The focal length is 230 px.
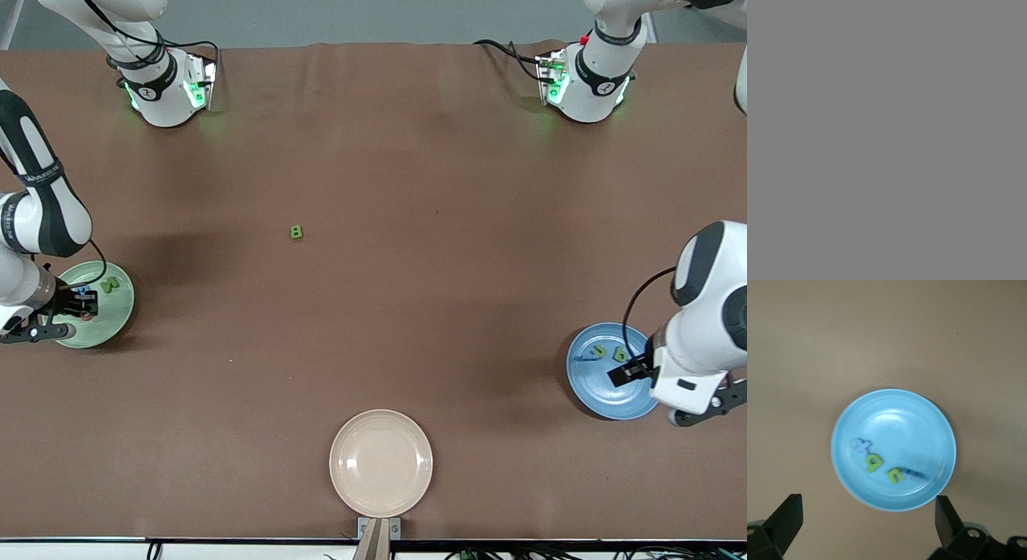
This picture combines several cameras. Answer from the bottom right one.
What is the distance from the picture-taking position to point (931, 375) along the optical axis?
0.36m

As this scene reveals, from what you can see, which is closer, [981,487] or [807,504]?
[981,487]

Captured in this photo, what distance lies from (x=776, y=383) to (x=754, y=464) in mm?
166

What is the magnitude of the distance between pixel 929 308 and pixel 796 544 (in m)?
0.49

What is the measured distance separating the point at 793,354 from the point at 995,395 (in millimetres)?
345

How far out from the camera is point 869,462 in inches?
15.06

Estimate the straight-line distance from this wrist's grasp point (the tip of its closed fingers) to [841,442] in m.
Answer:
0.23

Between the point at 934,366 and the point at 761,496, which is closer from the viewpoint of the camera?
the point at 934,366

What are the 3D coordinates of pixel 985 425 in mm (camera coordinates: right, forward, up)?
(155, 357, -10)

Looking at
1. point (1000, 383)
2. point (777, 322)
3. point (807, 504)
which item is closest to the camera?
point (1000, 383)

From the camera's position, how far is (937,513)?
0.14 meters

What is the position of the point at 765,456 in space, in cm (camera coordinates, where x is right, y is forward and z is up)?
(-23.4, 42.8, -7.1)

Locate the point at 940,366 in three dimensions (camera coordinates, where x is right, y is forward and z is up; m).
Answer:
(0.084, 0.359, 0.085)

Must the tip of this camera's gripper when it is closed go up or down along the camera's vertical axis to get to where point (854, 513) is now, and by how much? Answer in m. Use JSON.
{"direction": "down", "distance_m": 0.106}

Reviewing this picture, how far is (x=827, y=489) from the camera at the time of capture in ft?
1.36

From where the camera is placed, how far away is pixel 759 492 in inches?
17.28

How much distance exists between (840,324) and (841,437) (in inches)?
7.45

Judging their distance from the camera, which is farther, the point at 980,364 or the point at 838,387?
the point at 838,387

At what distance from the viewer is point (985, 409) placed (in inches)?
13.97

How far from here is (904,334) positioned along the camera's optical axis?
14.29 inches

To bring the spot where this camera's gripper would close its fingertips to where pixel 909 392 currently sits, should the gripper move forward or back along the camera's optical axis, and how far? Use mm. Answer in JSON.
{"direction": "forward", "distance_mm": 180}

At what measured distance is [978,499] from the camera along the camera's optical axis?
0.37 m

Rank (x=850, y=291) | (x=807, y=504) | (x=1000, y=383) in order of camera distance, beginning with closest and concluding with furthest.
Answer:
(x=1000, y=383), (x=850, y=291), (x=807, y=504)

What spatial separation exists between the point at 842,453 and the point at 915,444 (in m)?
0.12

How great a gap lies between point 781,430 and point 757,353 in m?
0.15

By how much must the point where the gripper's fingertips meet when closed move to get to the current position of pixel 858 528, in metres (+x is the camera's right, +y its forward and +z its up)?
(-0.040, 0.248, -0.135)

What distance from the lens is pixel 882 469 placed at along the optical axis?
15.25 inches
